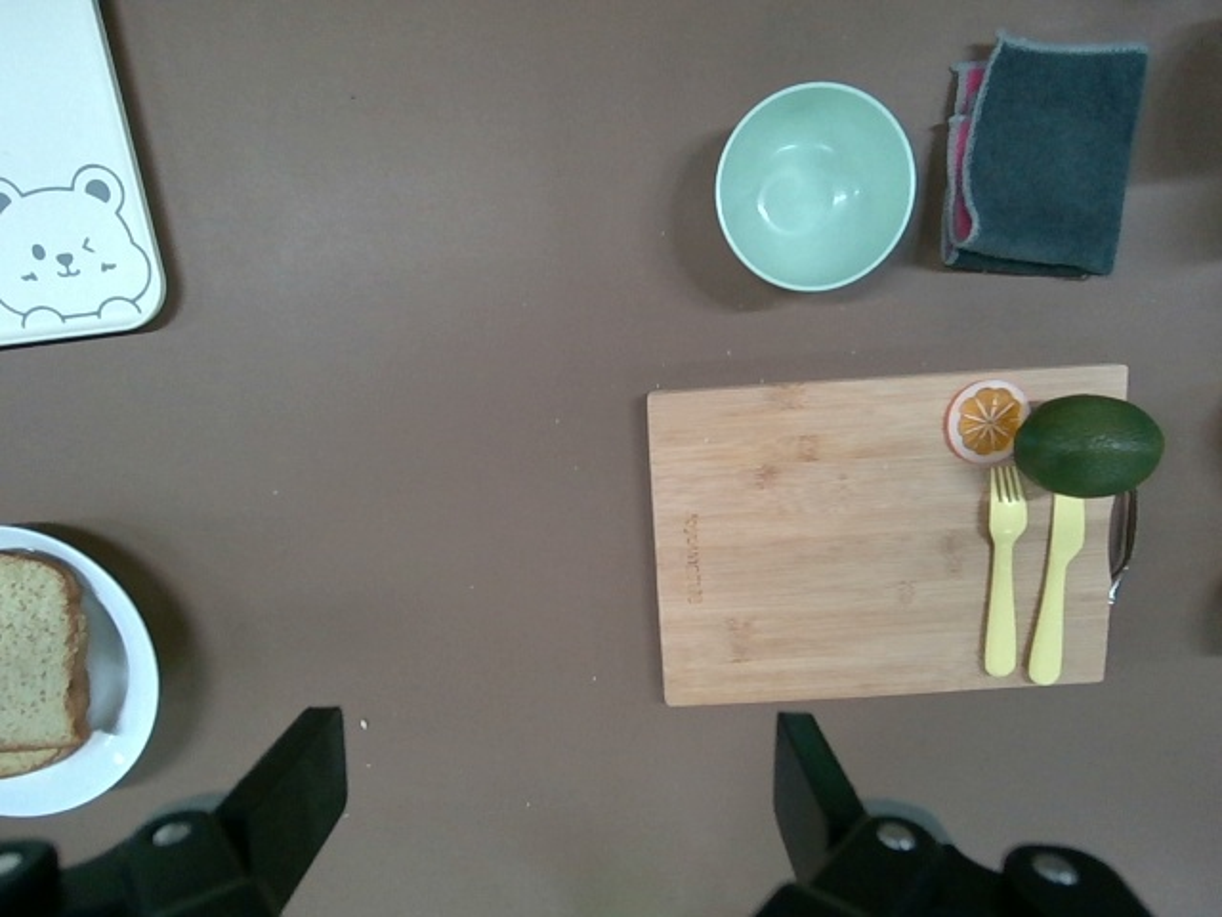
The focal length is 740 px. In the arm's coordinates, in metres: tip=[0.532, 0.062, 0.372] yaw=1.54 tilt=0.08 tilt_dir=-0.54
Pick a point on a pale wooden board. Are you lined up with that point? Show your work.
Pale wooden board: pixel (821, 524)
Spot straight below the gripper: (614, 451)
Error right in the image ≈ 0.147 m
Error up in the image ≈ -0.052 m
Image right, in the arm's axes = (cos(yaw), sin(yaw)) = (cos(1.54), sin(1.54)) = (0.031, 1.000)
Image up, in the arm's axes = (-sin(yaw), cos(yaw)) = (-1.000, 0.031)
Move = error right · image right + error up · image up = 0.147 · (0.031, 1.000) + (-0.052) · (-1.000, 0.031) = (0.057, 0.145) m
Goal = tip + move = (0.532, 0.062) + (0.057, 0.145) = (0.589, 0.207) m
Length of the move = √(0.057² + 0.145²) = 0.156 m
Lined up (within 0.02 m)? 0.156 ≥ 0.02, so no
